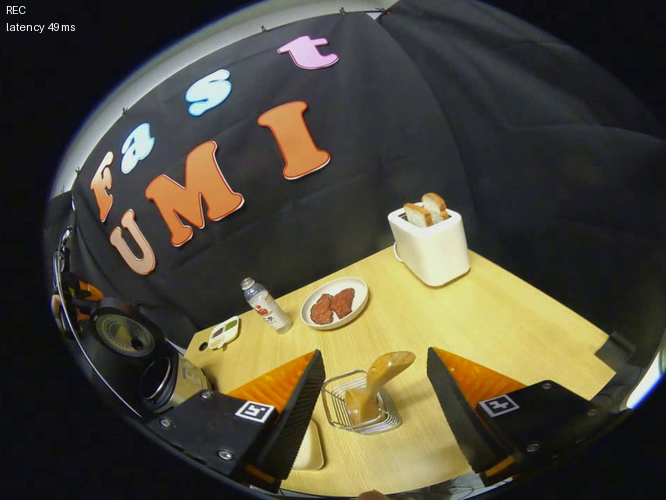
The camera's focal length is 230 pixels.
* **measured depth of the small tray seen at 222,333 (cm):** 71.8
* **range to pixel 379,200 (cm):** 75.1
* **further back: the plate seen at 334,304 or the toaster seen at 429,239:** plate
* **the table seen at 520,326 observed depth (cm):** 25.8
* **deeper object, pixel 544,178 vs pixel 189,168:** pixel 189,168
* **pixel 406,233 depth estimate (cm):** 46.6
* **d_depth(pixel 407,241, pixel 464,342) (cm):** 18.1
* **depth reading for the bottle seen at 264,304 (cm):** 55.0
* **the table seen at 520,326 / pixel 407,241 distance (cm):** 31.8
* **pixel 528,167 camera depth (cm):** 41.8
